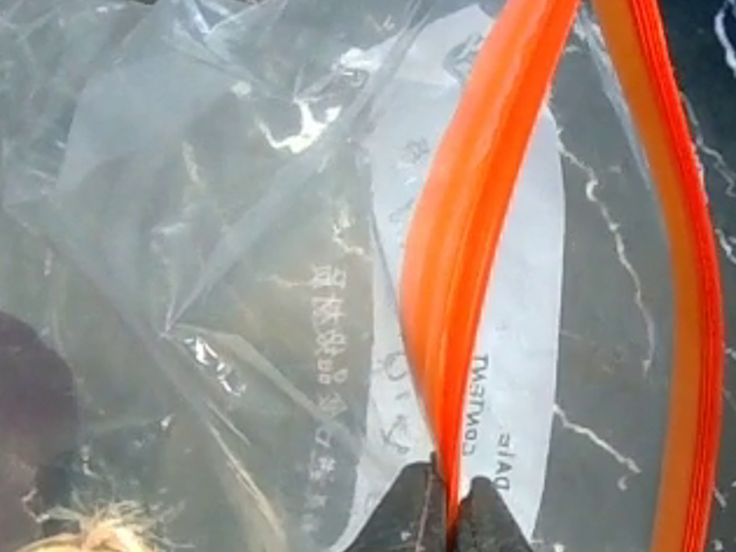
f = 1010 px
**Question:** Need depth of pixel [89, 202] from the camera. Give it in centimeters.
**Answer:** Its depth is about 34.6 cm.

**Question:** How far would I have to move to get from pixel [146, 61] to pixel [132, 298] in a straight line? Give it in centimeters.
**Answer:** I'd say 8.0 cm.

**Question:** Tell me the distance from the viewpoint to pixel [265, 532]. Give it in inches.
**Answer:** 13.0 in from the camera.

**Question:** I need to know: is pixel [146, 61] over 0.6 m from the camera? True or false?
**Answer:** false

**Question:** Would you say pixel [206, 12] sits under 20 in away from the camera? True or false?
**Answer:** true

